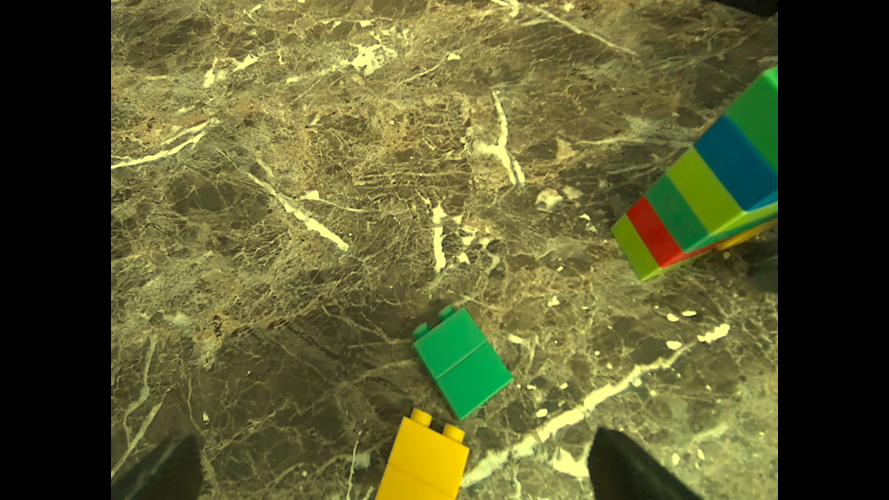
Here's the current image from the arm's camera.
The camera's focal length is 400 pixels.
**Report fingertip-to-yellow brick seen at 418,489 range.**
9.7 cm

